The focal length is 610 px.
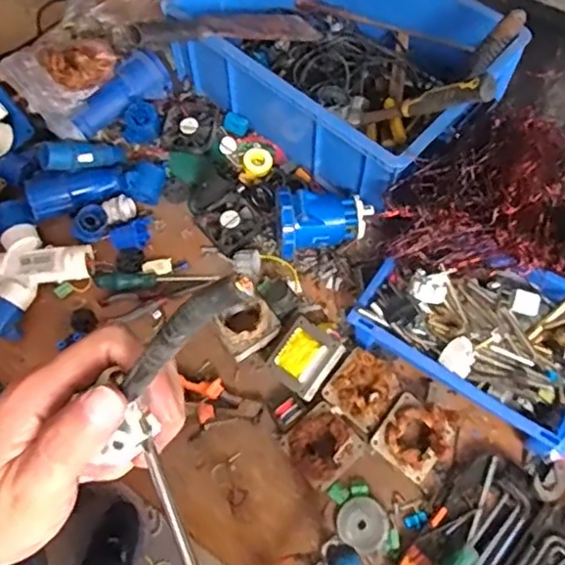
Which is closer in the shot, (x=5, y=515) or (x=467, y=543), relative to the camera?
(x=5, y=515)

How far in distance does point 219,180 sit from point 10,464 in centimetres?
71.1

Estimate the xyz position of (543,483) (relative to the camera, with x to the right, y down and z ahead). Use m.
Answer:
(0.329, 0.250, 0.773)

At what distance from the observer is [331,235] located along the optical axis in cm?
88.3

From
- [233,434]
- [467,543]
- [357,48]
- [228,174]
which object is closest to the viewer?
[467,543]

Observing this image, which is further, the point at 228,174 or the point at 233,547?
the point at 228,174

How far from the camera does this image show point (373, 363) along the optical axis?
811 millimetres

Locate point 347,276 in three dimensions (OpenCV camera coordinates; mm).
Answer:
(99, -11, 923)

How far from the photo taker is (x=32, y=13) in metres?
1.520

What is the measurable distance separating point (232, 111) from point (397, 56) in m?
0.306

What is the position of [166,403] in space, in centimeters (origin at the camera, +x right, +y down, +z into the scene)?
(-4.8, 5.0, 26.4)

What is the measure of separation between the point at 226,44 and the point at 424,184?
1.206 feet

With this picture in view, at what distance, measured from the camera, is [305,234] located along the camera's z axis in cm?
87.7

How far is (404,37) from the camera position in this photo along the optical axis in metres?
1.039

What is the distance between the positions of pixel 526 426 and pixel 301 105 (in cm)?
51.5

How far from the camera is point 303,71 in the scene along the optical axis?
1008mm

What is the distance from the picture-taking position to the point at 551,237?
0.816 metres

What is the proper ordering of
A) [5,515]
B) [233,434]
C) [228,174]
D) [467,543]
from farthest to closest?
[228,174], [233,434], [467,543], [5,515]

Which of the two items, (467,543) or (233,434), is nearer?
(467,543)

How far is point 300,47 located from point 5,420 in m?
0.901

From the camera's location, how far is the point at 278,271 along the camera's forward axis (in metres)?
0.935

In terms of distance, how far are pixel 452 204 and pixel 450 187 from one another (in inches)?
0.95

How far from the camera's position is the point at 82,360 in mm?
256
